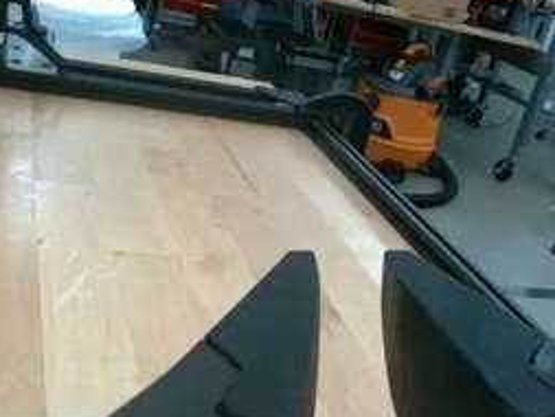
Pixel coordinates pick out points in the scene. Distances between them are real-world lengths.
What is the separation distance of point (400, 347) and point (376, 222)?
538 mm

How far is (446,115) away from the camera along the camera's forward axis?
4.607 metres

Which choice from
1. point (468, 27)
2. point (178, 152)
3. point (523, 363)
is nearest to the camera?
point (523, 363)

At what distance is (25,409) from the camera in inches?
12.76

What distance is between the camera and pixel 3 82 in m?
0.699

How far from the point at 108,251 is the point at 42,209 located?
64 mm

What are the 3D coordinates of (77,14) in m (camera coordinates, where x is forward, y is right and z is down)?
(2.210, -0.630, -0.613)

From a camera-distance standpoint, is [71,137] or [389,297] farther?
[71,137]

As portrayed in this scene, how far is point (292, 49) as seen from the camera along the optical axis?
3.207 meters

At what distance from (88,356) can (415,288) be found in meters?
0.306

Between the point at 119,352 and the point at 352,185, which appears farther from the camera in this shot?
the point at 352,185

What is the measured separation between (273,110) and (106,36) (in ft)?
5.301

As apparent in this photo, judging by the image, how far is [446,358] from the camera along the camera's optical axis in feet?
0.255

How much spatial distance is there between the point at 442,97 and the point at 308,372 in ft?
11.666

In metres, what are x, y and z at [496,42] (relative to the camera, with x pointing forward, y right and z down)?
(3.452, 1.078, -0.815)

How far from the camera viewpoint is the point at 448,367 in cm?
7.7

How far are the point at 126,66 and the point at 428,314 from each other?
2.532 ft

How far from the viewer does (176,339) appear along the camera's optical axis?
0.401 m

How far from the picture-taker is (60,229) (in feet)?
1.558

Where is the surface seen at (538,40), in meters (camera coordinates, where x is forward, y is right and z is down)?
(3.599, 1.340, -0.862)

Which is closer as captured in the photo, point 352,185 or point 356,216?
point 356,216

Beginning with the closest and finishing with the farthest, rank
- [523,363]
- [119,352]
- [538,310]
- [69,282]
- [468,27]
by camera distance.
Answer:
1. [523,363]
2. [119,352]
3. [69,282]
4. [538,310]
5. [468,27]

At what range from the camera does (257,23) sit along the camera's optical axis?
3.329 m
